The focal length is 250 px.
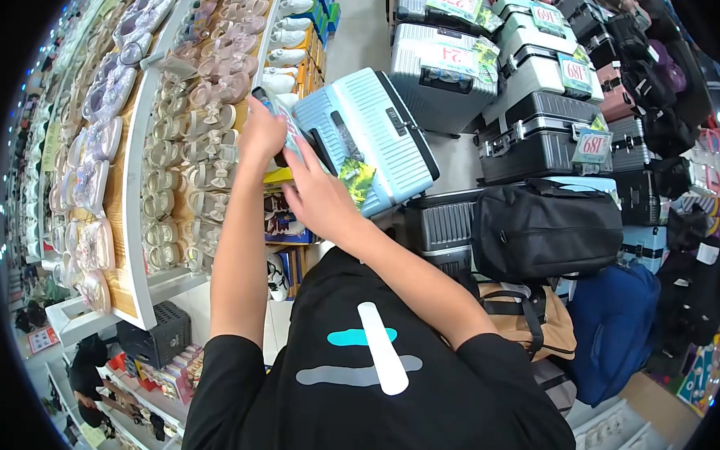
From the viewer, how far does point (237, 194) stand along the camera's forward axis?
0.993 feet

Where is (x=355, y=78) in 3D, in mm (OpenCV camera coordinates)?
(-19, -450, 663)

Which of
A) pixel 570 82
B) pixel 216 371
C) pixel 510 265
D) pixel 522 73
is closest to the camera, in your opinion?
pixel 216 371

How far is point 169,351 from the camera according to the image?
1.20m

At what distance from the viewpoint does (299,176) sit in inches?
12.94

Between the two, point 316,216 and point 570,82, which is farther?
point 570,82

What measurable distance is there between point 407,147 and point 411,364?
57.1 centimetres

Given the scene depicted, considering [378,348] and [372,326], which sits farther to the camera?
[372,326]

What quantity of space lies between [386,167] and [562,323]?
68.2cm

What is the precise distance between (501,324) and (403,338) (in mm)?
423

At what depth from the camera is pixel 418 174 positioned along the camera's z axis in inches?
26.64

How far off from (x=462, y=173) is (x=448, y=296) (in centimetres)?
114.7

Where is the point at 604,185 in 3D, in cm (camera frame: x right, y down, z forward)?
(91.1, -15.1, 57.0)

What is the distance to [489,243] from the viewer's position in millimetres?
587

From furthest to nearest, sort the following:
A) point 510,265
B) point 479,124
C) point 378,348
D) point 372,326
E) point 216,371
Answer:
point 479,124 → point 510,265 → point 372,326 → point 378,348 → point 216,371

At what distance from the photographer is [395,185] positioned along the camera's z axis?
68.5cm

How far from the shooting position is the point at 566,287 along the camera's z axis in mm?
642

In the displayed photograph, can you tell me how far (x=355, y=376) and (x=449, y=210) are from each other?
22.07 inches

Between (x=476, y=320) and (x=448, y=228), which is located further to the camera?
(x=448, y=228)

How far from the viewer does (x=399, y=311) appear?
376 millimetres

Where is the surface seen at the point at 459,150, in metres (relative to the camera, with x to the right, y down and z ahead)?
(0.564, -0.430, 1.284)

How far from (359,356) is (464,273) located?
0.47m

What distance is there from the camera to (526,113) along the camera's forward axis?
68.1 cm
